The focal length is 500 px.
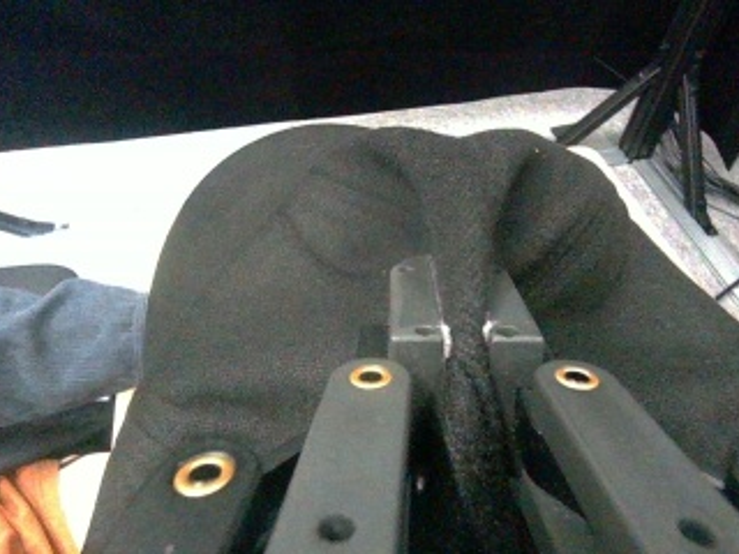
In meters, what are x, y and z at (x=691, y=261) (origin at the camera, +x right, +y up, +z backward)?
(0.864, 0.040, -1.298)

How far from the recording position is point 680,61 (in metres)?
1.265

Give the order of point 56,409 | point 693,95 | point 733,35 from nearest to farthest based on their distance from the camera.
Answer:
point 56,409
point 733,35
point 693,95

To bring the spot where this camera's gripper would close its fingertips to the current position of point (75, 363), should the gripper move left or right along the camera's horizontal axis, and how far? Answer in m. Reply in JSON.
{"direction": "left", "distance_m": 0.256}

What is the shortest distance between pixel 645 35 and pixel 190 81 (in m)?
1.327

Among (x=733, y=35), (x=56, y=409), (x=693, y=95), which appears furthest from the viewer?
(x=693, y=95)

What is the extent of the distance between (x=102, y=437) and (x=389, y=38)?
1.175 m

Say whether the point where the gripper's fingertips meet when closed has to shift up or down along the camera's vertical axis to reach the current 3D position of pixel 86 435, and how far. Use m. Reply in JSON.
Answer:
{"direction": "down", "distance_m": 0.153}

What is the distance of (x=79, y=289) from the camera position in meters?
0.441

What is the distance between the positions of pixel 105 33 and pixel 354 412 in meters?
1.363

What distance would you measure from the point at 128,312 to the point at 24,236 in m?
1.157

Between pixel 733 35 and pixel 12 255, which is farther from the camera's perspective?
pixel 12 255

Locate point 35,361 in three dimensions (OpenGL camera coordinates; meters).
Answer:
(-0.266, -0.067, -0.411)

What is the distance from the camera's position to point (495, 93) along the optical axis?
155.2cm

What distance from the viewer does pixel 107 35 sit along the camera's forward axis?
1159 mm

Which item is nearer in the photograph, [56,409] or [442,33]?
[56,409]

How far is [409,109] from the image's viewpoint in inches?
60.33

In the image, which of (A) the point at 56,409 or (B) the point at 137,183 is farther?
(B) the point at 137,183

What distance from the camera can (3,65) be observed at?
1166 mm

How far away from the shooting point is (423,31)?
1324 mm

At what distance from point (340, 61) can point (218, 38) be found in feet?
1.027

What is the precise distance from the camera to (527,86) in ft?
5.111

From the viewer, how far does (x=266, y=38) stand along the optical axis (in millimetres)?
1247

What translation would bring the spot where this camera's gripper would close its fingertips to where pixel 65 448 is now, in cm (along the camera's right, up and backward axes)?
(-31.5, -16.4, -39.8)

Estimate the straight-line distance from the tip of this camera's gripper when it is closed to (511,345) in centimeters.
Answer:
3.3

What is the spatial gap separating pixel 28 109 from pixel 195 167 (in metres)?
0.412

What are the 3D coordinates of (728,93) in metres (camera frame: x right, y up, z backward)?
(0.916, 0.469, -1.227)
